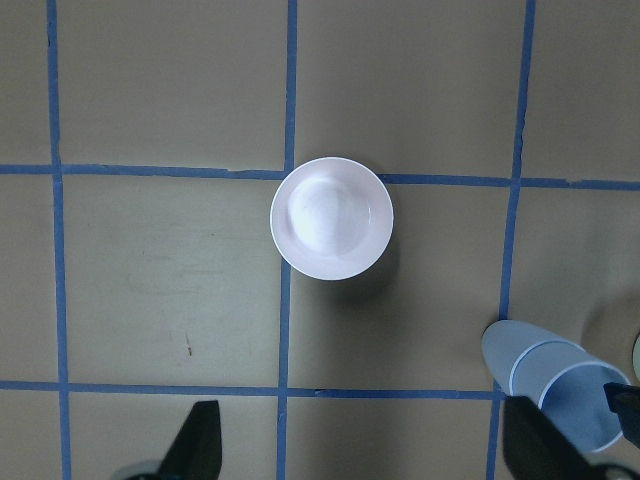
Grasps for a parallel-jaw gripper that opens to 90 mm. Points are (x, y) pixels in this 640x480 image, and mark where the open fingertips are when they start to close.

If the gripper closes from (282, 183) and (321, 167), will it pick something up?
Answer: No

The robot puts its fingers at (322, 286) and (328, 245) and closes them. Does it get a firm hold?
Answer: Yes

